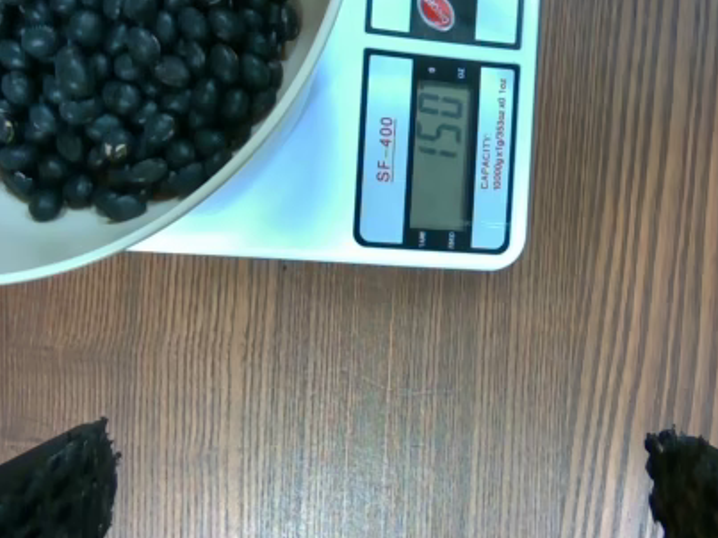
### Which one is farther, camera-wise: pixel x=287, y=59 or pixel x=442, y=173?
pixel x=442, y=173

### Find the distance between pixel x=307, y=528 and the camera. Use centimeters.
22.6 centimeters

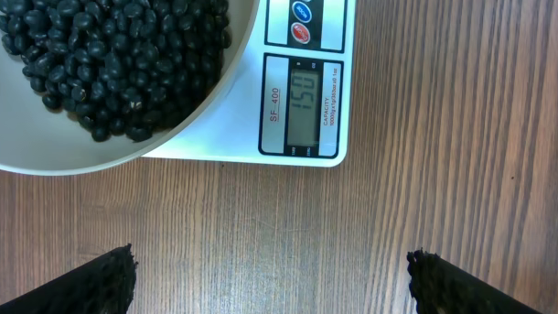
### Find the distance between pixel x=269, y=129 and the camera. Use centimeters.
19.9 centimeters

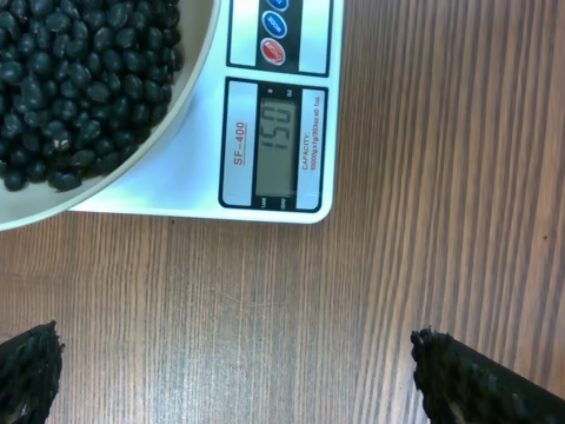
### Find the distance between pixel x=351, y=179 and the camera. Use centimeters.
22.6 centimeters

